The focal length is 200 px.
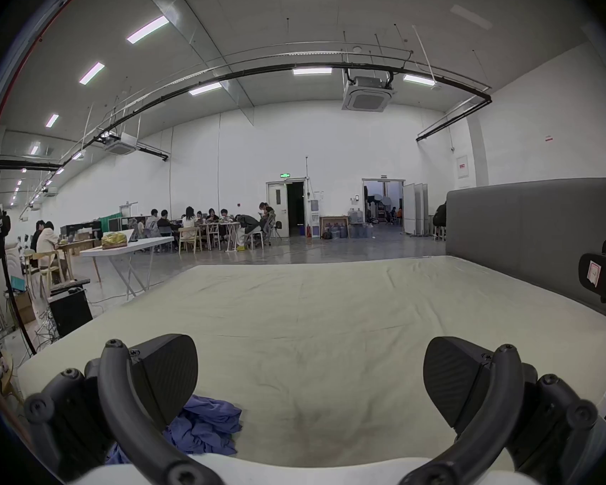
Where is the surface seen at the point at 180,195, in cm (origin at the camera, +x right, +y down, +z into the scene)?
(-526.3, -196.7, 753.2)

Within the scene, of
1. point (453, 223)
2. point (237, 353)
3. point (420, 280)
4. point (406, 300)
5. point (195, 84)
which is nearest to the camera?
point (237, 353)

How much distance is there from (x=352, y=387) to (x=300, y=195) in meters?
7.591

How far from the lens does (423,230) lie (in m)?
6.219

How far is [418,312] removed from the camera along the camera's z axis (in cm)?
58.5

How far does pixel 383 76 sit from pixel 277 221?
245.52 inches

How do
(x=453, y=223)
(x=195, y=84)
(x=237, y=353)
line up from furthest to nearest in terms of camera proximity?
(x=195, y=84) → (x=453, y=223) → (x=237, y=353)

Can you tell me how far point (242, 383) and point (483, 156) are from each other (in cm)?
956.5

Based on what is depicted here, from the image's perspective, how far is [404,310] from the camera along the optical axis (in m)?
0.621

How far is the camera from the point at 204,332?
0.552 meters

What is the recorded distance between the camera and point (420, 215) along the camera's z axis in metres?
6.132

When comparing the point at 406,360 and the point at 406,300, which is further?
the point at 406,300

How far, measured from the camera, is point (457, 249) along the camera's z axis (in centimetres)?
119.7

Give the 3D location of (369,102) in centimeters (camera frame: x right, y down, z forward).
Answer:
(143.6, -310.8, 360.7)

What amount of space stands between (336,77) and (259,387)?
25.138ft

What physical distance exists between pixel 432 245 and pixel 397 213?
3.576m

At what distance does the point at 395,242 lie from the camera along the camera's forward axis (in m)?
5.574

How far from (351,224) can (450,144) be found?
6.080 metres

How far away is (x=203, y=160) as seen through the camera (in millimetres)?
7309

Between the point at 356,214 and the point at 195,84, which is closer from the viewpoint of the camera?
the point at 195,84

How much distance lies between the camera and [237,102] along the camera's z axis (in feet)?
17.705

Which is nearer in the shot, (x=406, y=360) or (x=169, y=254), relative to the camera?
(x=406, y=360)

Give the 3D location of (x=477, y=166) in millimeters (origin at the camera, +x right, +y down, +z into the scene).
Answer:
(6679, -2941, 5446)
